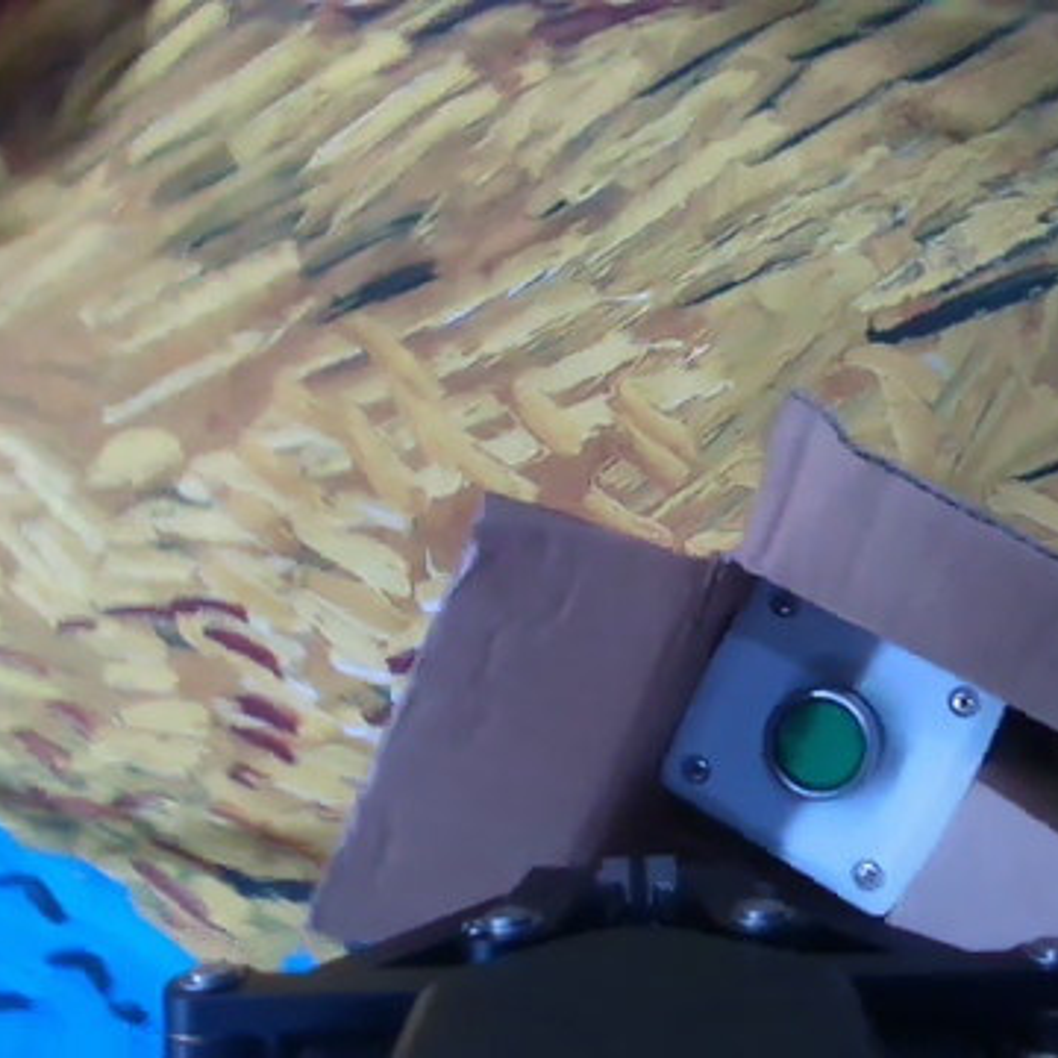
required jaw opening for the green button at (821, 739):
2.5 centimeters
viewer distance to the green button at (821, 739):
34.7 centimeters
